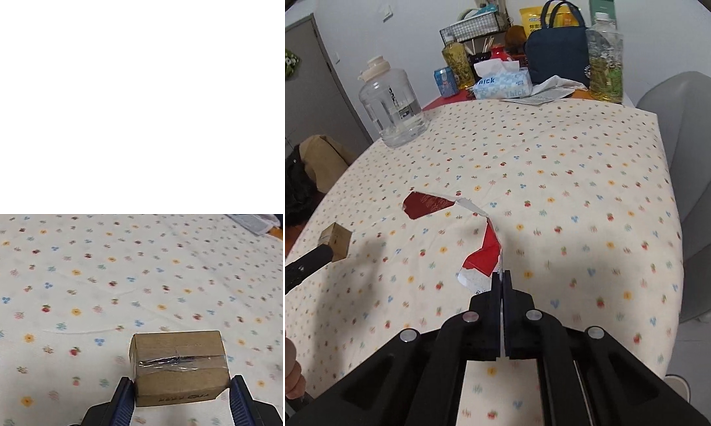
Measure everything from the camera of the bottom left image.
### What width must the gripper clear to close on the small taped cardboard box at <178, 372>?
Options: 3 cm | 5 cm
5 cm

### The small taped cardboard box at <178, 372> is how far from the flowered tablecloth at <10, 257>?
Options: 21 cm | 10 cm
21 cm

### Checking: how far is the small taped cardboard box at <178, 372> from my camera right now?
Options: 21 cm | 60 cm | 35 cm | 12 cm
12 cm

